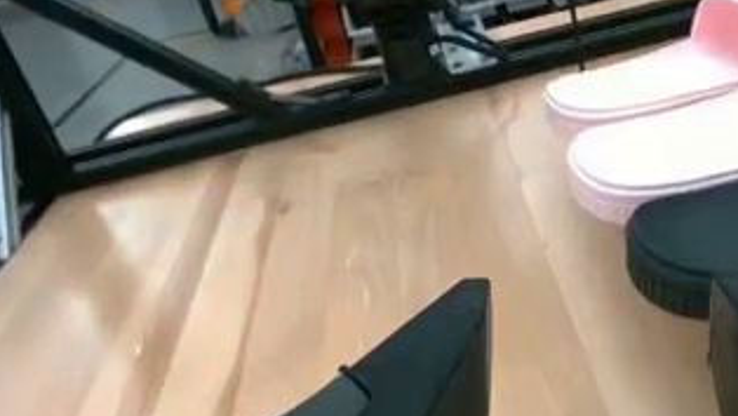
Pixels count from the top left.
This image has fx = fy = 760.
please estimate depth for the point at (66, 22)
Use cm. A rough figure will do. 72 cm or so.
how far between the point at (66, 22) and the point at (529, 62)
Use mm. roughly 412 mm
